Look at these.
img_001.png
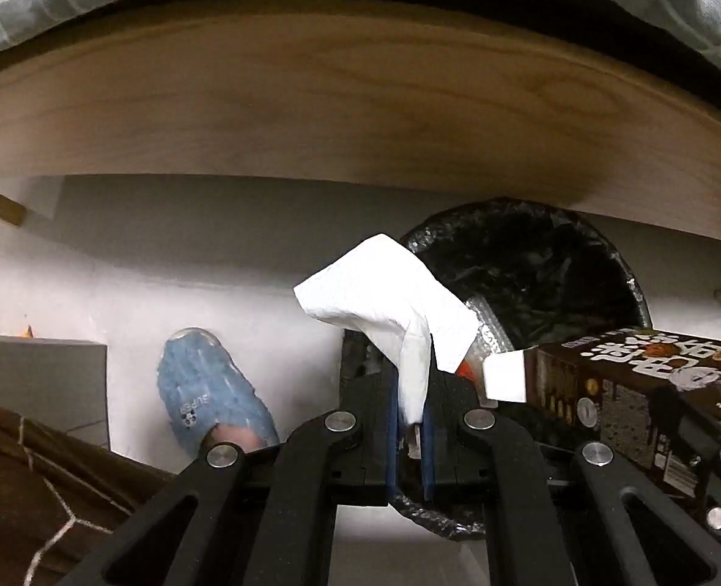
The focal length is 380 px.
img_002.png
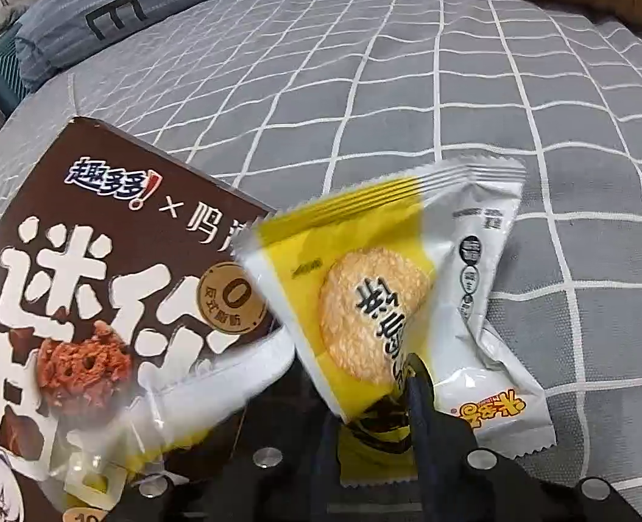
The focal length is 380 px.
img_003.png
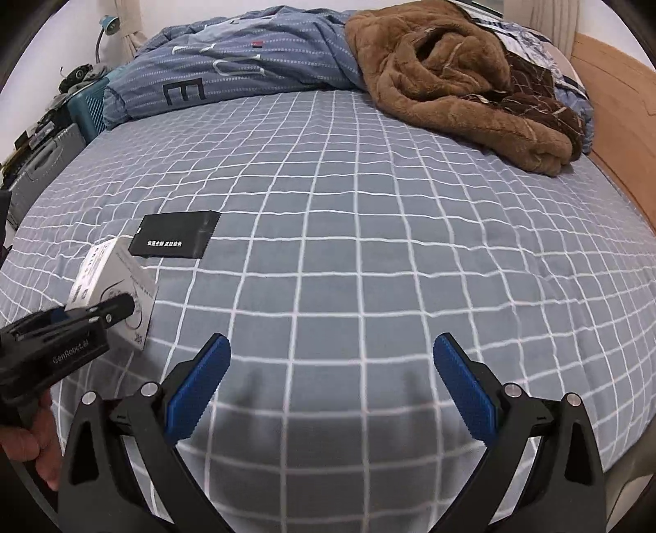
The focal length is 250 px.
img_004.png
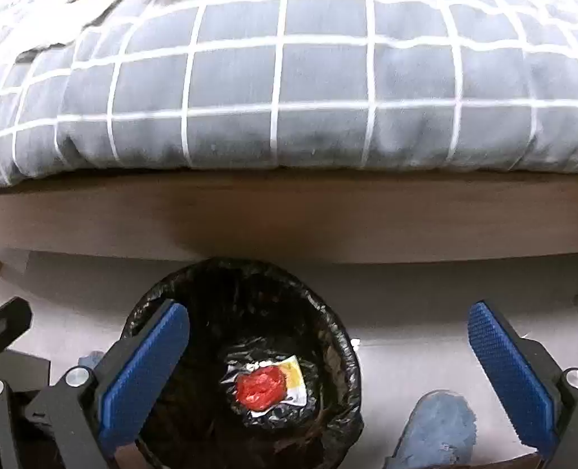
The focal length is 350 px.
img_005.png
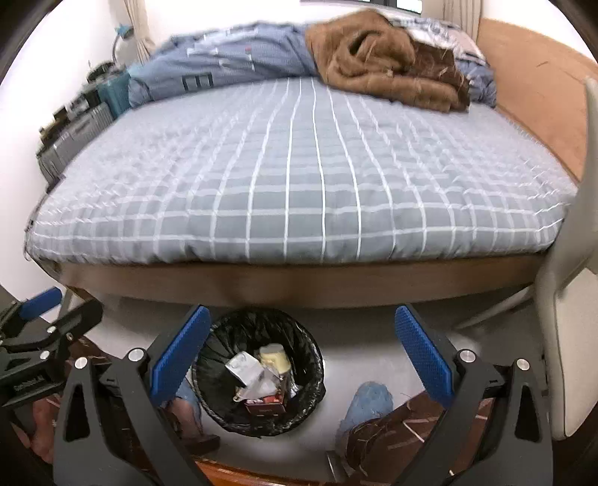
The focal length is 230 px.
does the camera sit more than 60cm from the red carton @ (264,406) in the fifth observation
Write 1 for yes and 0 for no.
0
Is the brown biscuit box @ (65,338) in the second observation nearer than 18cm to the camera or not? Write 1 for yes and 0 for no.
1
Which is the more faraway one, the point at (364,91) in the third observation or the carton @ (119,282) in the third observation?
the point at (364,91) in the third observation
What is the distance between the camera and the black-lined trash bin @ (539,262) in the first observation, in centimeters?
The depth is 33.4cm.
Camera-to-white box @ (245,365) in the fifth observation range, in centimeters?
52.2cm.
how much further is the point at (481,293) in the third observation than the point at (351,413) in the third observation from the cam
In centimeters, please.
6.0cm farther.
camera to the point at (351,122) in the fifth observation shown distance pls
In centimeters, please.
Around 47.4cm.
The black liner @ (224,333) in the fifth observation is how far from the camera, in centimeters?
The depth is 48.2cm.
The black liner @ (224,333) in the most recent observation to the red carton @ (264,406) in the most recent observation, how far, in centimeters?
Roughly 19.8cm in a straight line.
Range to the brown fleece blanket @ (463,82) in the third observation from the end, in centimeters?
It's about 40.0cm away.
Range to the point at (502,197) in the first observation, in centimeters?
It's 27.1cm away.
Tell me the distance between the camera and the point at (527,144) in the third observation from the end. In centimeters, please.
It's 31.8cm away.
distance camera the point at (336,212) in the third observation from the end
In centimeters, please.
25.4cm or so.
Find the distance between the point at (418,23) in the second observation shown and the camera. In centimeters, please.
26.5cm or so.
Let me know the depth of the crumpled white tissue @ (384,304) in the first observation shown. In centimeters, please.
12.2cm or so.
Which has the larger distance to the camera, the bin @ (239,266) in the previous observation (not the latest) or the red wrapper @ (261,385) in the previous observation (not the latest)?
I'd go with the red wrapper.
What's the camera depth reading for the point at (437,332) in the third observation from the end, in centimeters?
It's about 17.8cm away.
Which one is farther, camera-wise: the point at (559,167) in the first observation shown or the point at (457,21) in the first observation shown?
That's the point at (559,167) in the first observation shown.
